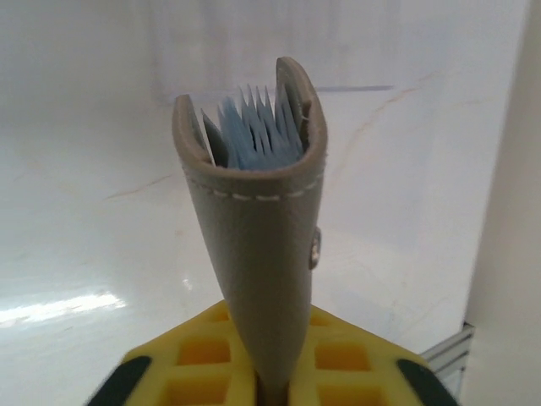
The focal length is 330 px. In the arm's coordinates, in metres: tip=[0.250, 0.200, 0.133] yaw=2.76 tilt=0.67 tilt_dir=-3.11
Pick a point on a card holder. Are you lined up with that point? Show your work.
Card holder: pixel (258, 238)
Going straight down, the gripper lands at: (148, 225)
Gap right in the picture: about -0.026 m, ignoring height (the point only appears right of the landing spot because of the viewpoint)
Gap up in the picture: about 0.038 m, ignoring height (the point only appears below the landing spot because of the viewpoint)
Picture right, in the arm's axes = (cos(yaw), sin(yaw)) = (cos(2.76), sin(2.76)) = (-0.928, 0.372)
Picture up, in the arm's axes = (-sin(yaw), cos(yaw)) = (-0.372, -0.928)
Move = gap right * picture right + gap up * picture up = -0.026 * (-0.928, 0.372) + 0.038 * (-0.372, -0.928) = (0.010, -0.045) m
Goal = tip + move = (0.250, 0.200) + (0.010, -0.045) = (0.260, 0.155) m
Distance to move = sqrt(0.010^2 + (-0.045)^2) = 0.046 m
Lined up (within 0.02 m)? 0.046 >= 0.02, so no
